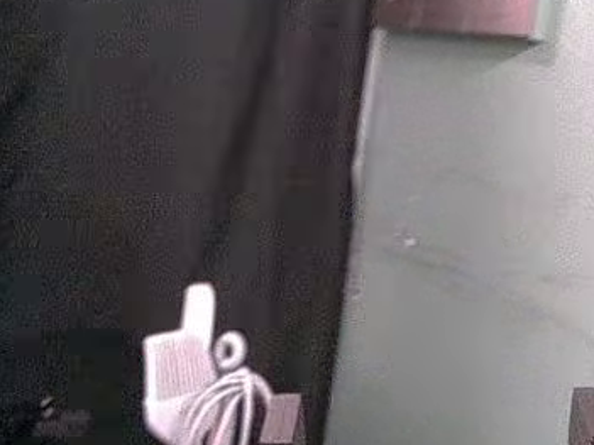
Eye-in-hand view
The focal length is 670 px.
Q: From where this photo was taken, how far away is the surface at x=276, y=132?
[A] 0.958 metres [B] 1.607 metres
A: A
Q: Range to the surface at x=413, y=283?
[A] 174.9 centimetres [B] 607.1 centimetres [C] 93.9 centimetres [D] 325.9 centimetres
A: C
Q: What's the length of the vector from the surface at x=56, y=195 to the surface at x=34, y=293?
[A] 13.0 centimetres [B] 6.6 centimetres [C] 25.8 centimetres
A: A
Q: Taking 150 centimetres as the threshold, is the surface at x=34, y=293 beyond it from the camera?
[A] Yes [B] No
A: B
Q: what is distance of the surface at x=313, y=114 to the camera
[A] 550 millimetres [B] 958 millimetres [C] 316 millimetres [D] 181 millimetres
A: B
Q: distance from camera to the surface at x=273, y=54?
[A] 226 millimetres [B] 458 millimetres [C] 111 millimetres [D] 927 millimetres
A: D
